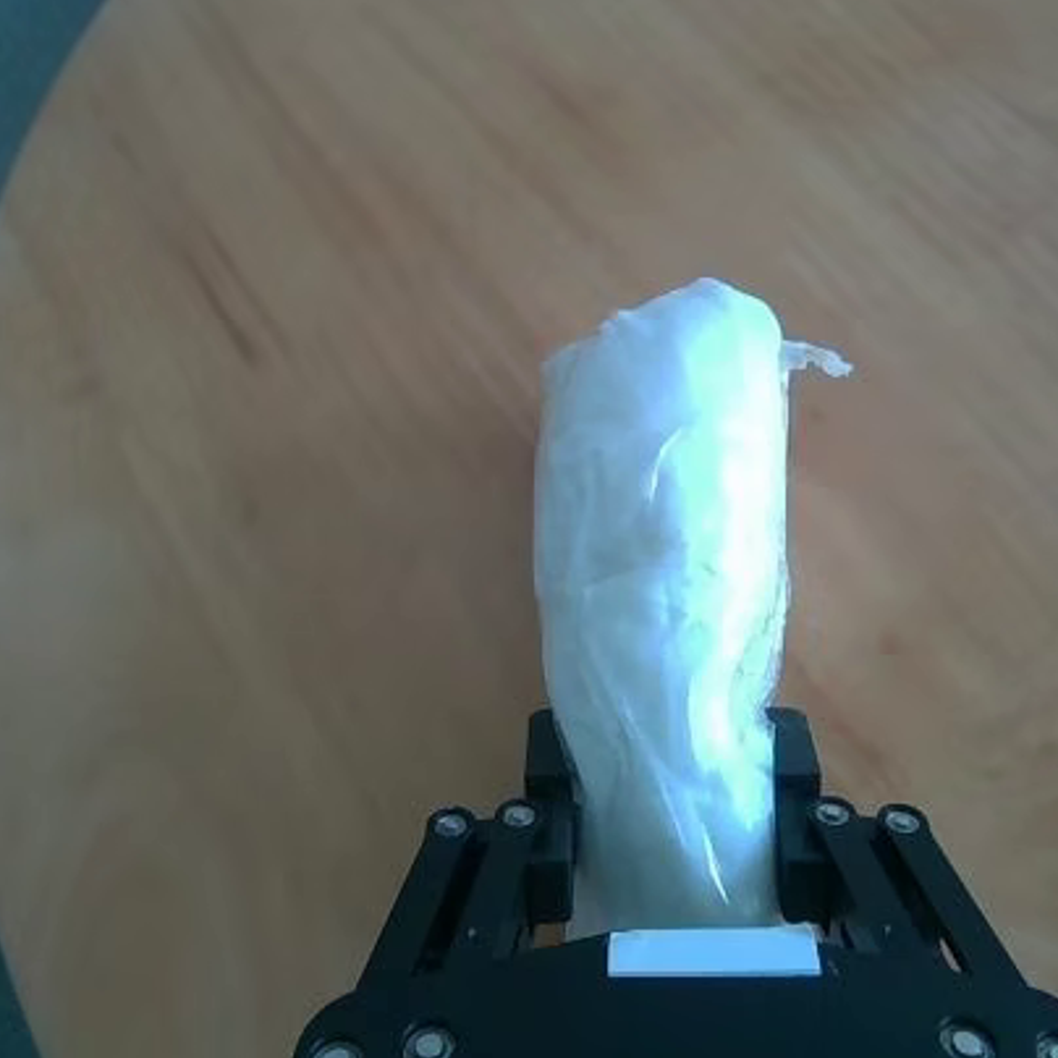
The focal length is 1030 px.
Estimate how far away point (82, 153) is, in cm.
27.1
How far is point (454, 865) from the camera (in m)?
0.134
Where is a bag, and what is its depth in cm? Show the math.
Pixel: (669, 577)
Endpoints: (537, 597), (785, 617)
Span in the image = √((785 − 537)² + (617 − 597)²) = 249 px
True span ≈ 4.1 cm
Distance = focal length × true span ÷ span in the image = 1030 × 4.1 ÷ 249 = 17.0 cm
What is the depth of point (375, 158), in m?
0.265
